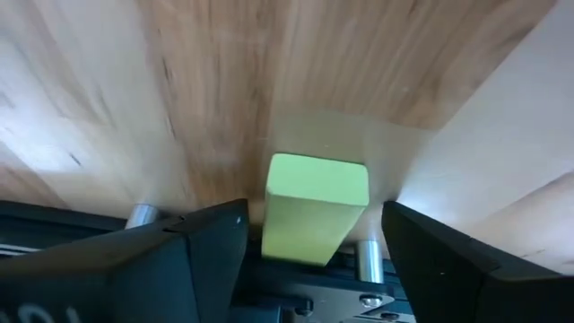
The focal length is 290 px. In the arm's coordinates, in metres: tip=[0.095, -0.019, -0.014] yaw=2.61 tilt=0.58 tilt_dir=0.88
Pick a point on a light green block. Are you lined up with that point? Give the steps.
Light green block: pixel (316, 208)
Where the gripper would land: (316, 215)
Error right in the image ≈ 0.000 m
Error up in the image ≈ 0.018 m
Image right, in the arm's axes = (cos(yaw), sin(yaw)) = (cos(2.61), sin(2.61)) = (-0.862, 0.507)
Image up, in the arm's axes = (-sin(yaw), cos(yaw)) = (-0.507, -0.862)
Move = error right × image right + error up × image up = 0.000 × (-0.862, 0.507) + 0.018 × (-0.507, -0.862) = (-0.009, -0.016) m
Target = tip + move = (0.095, -0.019) + (-0.009, -0.016) = (0.086, -0.035) m
Distance to move = √((-0.009)² + (-0.016)²) = 0.018 m
Lined up (within 0.02 m)? 0.018 < 0.02, so yes
